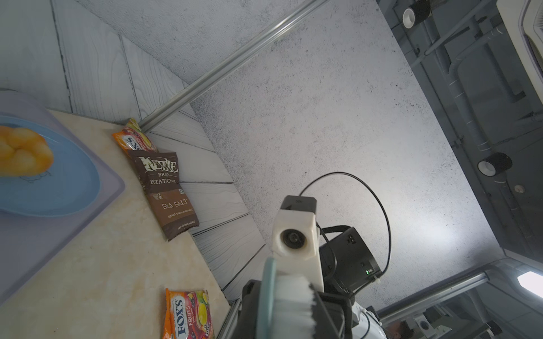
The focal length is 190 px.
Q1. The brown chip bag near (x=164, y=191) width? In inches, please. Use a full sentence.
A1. The estimated width of the brown chip bag near (x=164, y=191) is 4.4 inches.

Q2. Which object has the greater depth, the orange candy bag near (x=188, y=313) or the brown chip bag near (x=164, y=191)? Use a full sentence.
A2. Comparing how far the orange candy bag near (x=188, y=313) and the brown chip bag near (x=164, y=191) are from the camera, the farther is the brown chip bag.

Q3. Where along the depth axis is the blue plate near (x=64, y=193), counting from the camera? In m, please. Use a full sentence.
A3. The blue plate near (x=64, y=193) has a depth from the camera of 0.372 meters.

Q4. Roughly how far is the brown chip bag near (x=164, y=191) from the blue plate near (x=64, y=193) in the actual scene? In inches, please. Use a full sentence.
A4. The distance from the brown chip bag near (x=164, y=191) to the blue plate near (x=64, y=193) is 8.6 inches.

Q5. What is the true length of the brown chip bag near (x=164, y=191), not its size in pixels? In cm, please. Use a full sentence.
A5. The actual length of the brown chip bag near (x=164, y=191) is close to 25.6 centimeters.

